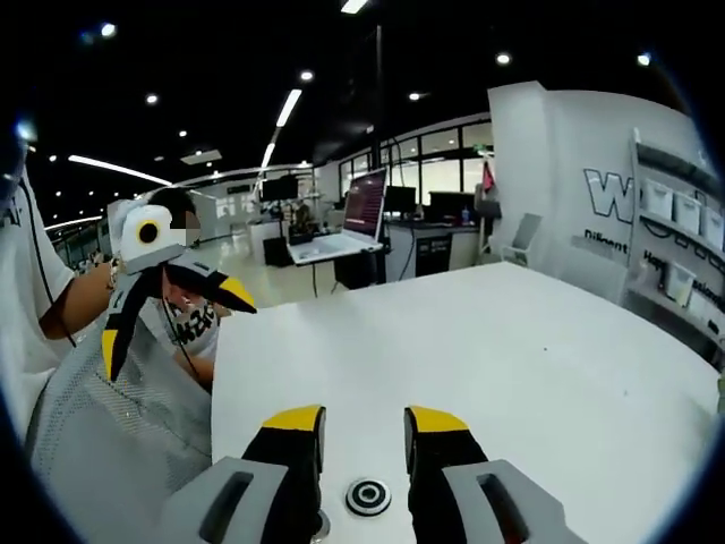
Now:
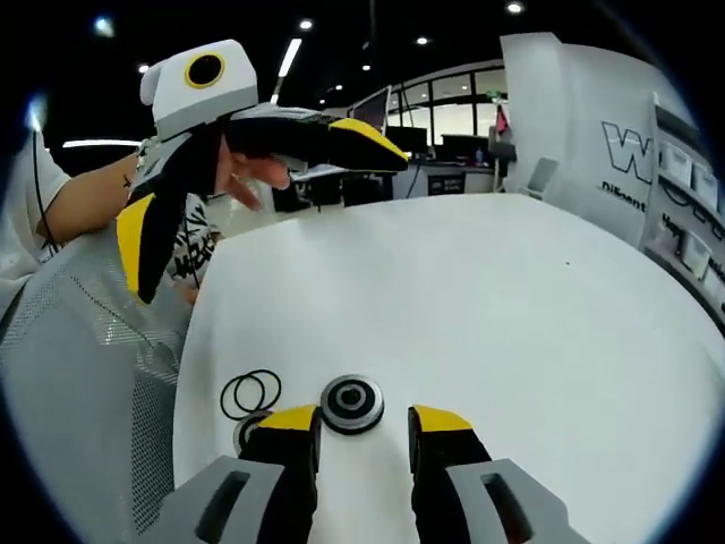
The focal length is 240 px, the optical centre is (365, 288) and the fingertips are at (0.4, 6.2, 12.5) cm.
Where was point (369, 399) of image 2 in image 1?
[382, 494]
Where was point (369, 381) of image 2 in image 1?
[381, 481]
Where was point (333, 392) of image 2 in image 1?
[355, 490]
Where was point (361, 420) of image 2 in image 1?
[376, 508]
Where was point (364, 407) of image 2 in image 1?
[378, 500]
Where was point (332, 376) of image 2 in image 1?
[353, 478]
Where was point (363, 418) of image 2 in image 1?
[377, 507]
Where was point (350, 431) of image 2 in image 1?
[367, 514]
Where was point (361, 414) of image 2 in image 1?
[376, 504]
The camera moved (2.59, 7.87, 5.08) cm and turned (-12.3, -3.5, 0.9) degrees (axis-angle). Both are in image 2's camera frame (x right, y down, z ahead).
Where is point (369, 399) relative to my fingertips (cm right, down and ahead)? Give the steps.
Match in image 1: (382, 494)
Lens distortion: too large to triangulate
Depth: about 14.4 cm
Right of the camera: about 0.3 cm
Down from the camera: about 7.2 cm
From the fingertips = (right, down, depth) - fingertips = (0.3, 7.2, 14.4) - (0.4, 6.2, 12.5) = (-0.1, 1.0, 1.9) cm
Would the fingertips close on that exact spot? no
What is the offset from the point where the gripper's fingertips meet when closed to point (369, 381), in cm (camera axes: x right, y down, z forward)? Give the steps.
Match in image 1: (381, 481)
Lens distortion: too large to triangulate
Depth: about 15.5 cm
Right of the camera: about 0.3 cm
Down from the camera: about 6.3 cm
From the fingertips = (right, down, depth) - fingertips = (0.3, 6.3, 15.5) - (0.4, 6.2, 12.5) = (-0.1, 0.1, 3.0) cm
Would the fingertips close on that exact spot? no
